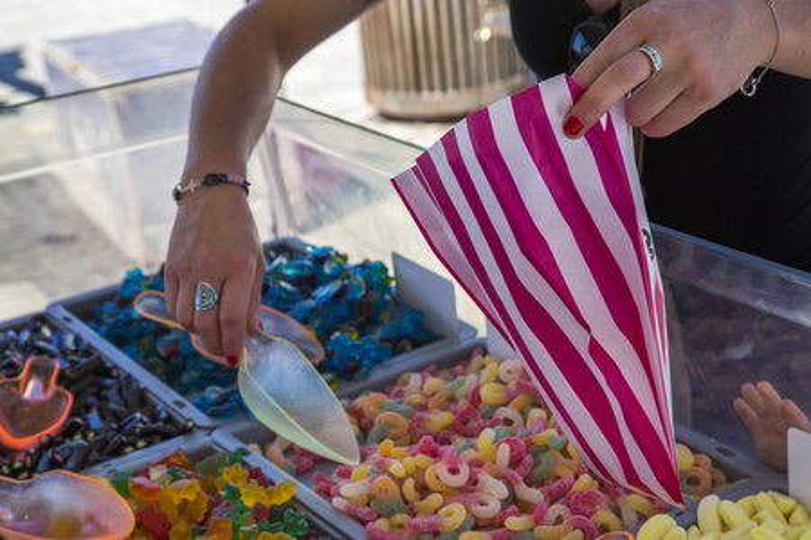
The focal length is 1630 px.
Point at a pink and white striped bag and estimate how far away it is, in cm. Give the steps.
Position in the image: (559, 270)
Edges: (487, 108), (667, 501)
Size in pixels = √((667 - 487)² + (501 - 108)²) = 432 px
Real size ≈ 27.6 cm
Distance from the camera = focal length · real size / size in pixels = 1630 · 27.6 / 432 = 104.1 cm
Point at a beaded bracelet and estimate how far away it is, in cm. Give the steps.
Position in the image: (208, 182)
Edges: (172, 191), (249, 182)
Size in pixels = √((249 - 172)² + (191 - 182)²) = 78 px
Real size ≈ 6.0 cm
Distance from the camera = focal length · real size / size in pixels = 1630 · 6.0 / 78 = 125.4 cm
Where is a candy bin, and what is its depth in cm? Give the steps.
Position in the image: (291, 290)
Edges: (56, 315), (474, 330)
Size in pixels = √((474 - 56)² + (330 - 315)²) = 418 px
Real size ≈ 40.1 cm
Distance from the camera = focal length · real size / size in pixels = 1630 · 40.1 / 418 = 156.4 cm
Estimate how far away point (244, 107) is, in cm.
127.9
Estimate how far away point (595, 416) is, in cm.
110.0
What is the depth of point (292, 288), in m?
1.607
